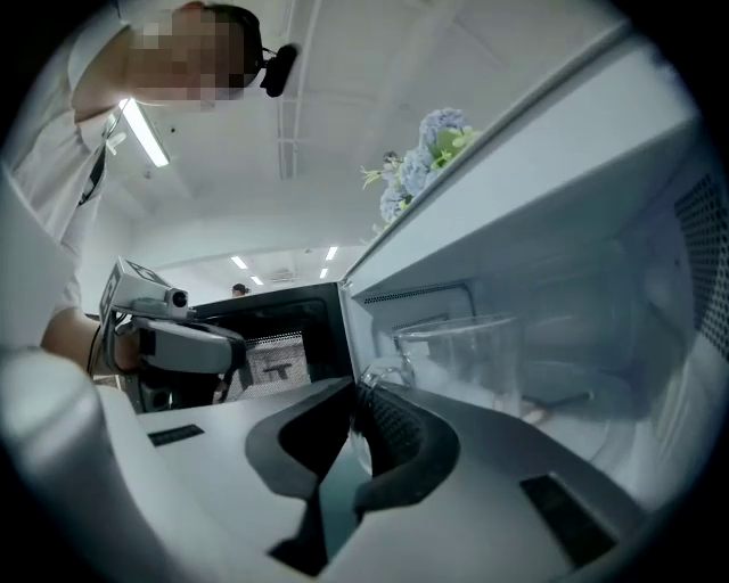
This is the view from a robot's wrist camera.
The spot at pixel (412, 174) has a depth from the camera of 11.9 centimetres.
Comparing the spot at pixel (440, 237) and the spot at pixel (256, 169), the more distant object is the spot at pixel (256, 169).
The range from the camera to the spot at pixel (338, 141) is 204.5 centimetres.
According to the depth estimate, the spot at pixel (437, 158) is 9.8 centimetres from the camera.
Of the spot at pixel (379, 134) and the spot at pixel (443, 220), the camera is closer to the spot at pixel (443, 220).
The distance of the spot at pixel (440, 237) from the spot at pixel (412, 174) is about 7.7 centimetres.
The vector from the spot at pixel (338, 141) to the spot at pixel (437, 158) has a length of 289.4 centimetres.
